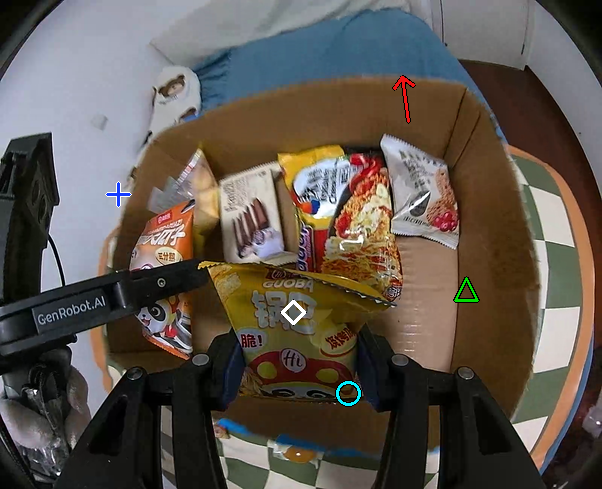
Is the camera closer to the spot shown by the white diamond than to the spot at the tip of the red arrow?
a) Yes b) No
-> a) Yes
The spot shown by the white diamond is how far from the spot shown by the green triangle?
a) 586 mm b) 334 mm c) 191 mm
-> c) 191 mm
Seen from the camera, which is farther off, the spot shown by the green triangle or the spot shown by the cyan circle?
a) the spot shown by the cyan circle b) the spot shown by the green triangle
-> b) the spot shown by the green triangle
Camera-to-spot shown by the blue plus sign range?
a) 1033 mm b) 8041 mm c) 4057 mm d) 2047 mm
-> a) 1033 mm
